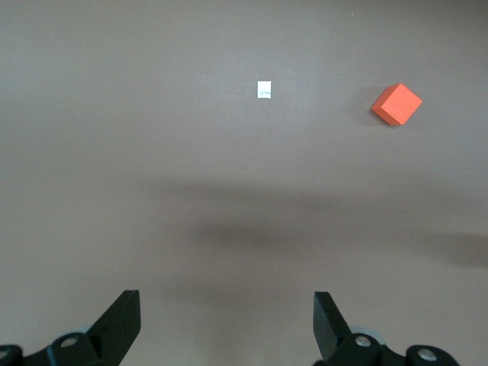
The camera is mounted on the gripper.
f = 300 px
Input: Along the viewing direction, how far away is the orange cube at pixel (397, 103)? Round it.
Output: 49 centimetres
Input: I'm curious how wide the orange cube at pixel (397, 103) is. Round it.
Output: 6 centimetres
